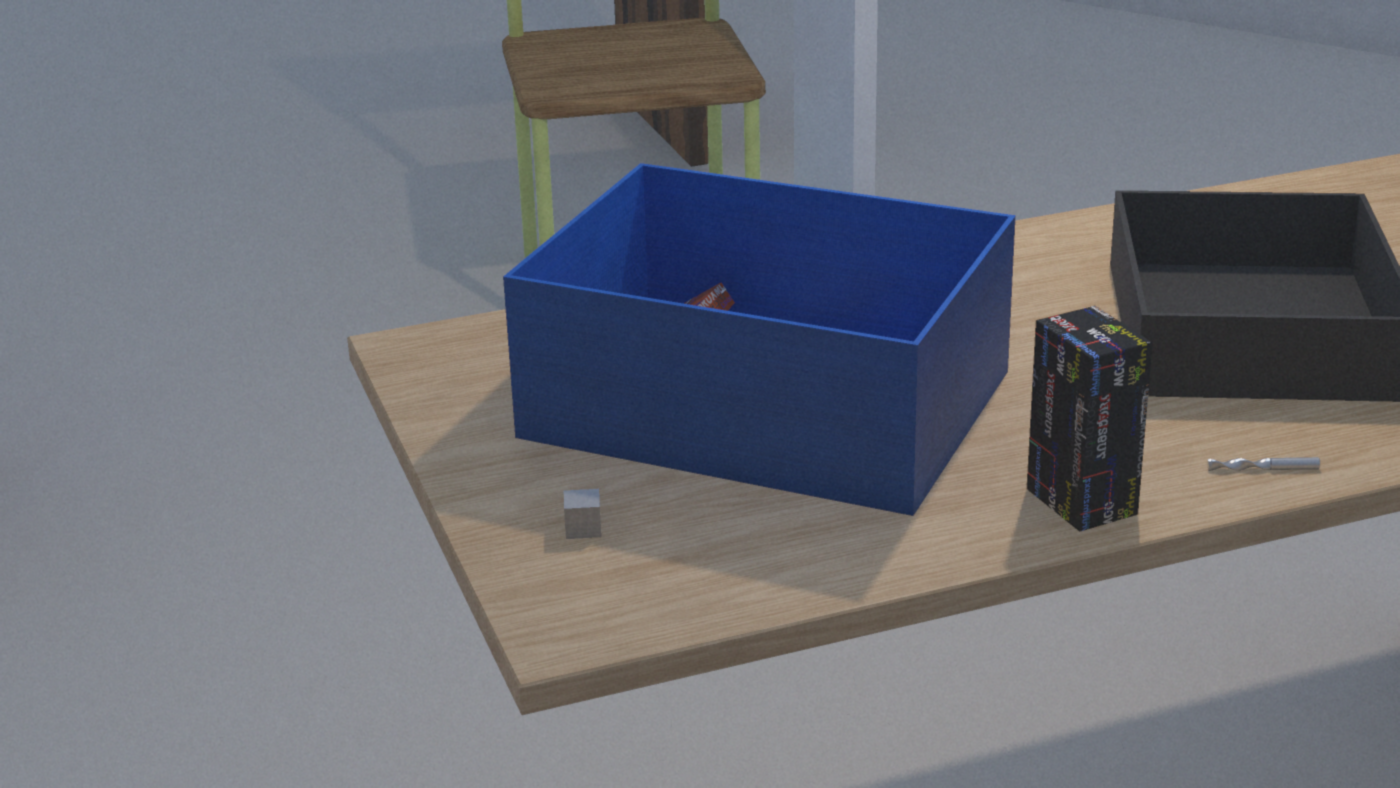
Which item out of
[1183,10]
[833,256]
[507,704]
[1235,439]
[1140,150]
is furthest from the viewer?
[1183,10]

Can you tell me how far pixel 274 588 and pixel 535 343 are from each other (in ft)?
4.40

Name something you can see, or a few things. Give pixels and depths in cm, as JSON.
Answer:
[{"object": "cube", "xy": [582, 513], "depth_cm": 183.7}, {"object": "box", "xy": [1088, 417], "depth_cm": 178.4}]

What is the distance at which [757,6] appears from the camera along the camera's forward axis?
563.7 cm

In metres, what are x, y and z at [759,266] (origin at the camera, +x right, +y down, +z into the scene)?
(0.061, -0.131, 2.167)

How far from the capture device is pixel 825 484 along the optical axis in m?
1.89

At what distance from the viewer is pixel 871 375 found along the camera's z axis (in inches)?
71.68

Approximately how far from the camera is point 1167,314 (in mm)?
2015

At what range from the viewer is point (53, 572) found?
126.38 inches

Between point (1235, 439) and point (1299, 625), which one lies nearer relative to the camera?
point (1235, 439)

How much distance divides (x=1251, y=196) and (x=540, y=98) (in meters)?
1.69

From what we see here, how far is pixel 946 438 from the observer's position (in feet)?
6.33

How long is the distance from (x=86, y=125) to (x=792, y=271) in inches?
127.30

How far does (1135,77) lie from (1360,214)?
288.5cm

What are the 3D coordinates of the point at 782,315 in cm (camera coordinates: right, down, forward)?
(8.6, -8.2, 218.2)

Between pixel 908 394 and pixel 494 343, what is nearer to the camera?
pixel 908 394

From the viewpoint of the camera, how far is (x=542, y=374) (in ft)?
6.45

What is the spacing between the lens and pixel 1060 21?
214.91 inches
